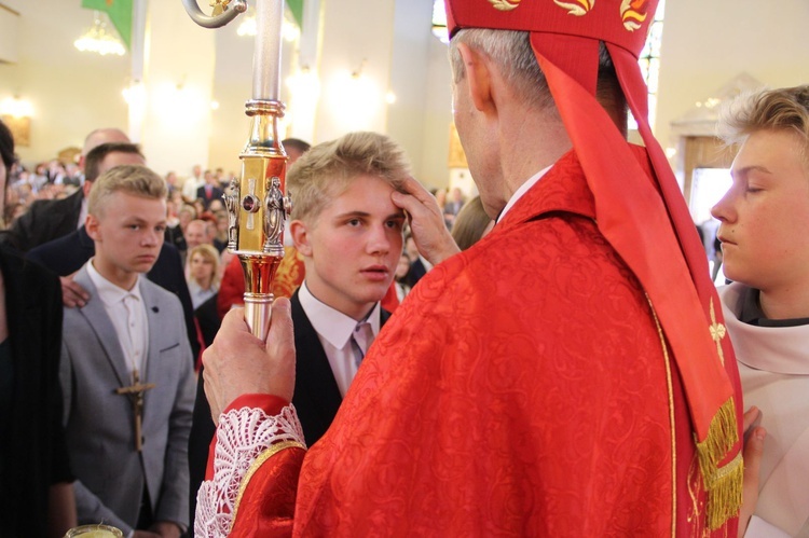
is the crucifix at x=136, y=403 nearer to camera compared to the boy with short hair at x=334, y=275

No

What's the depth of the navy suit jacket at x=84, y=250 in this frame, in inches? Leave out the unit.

109.8

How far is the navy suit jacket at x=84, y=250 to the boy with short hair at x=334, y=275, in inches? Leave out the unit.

41.7

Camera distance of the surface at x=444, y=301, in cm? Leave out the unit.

135.6

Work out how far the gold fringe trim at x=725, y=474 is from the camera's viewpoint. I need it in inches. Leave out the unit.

57.8

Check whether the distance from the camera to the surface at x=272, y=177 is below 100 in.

Yes

